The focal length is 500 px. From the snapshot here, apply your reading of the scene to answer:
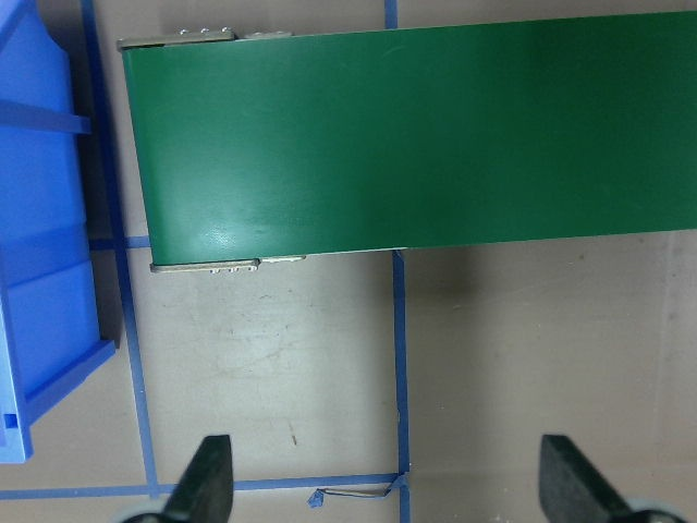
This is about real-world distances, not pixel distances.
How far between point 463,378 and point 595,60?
28.0cm

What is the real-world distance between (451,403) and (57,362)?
33.1cm

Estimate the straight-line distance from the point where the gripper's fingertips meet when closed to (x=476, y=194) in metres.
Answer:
0.241

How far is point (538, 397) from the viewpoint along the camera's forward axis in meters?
0.469

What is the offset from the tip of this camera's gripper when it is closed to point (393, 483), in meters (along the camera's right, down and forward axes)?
(0.028, 0.153, 0.323)

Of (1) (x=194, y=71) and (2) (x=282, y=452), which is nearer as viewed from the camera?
(1) (x=194, y=71)

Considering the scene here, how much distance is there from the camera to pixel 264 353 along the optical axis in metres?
0.457

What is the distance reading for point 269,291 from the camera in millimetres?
446

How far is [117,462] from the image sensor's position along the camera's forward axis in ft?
1.563

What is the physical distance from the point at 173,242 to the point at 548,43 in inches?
11.65

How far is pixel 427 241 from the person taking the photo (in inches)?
14.43

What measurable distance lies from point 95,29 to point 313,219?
238 millimetres

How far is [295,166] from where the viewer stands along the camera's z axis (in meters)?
0.357

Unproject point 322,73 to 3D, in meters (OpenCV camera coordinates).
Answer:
(-0.019, -0.130, 0.346)

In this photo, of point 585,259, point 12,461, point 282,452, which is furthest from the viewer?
point 282,452

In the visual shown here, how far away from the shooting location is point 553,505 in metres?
0.135

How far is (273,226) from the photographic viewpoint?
0.364 metres

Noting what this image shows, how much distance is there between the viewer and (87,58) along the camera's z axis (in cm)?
40.6

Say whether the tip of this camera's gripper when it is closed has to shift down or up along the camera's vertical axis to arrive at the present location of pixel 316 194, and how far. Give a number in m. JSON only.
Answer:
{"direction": "up", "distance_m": 0.107}

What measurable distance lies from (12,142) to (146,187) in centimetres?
8.5

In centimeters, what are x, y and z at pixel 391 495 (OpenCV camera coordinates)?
(3.9, 22.3, 48.6)

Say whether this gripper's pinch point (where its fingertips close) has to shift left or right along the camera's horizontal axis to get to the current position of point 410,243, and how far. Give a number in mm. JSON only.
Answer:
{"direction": "right", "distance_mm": 30}

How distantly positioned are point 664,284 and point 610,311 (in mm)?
53

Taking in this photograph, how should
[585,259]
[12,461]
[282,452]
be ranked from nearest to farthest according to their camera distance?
1. [12,461]
2. [585,259]
3. [282,452]

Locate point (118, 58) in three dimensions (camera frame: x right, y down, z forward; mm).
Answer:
(-188, -166, 407)

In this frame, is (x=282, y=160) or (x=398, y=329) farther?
(x=398, y=329)

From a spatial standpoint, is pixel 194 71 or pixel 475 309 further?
pixel 475 309
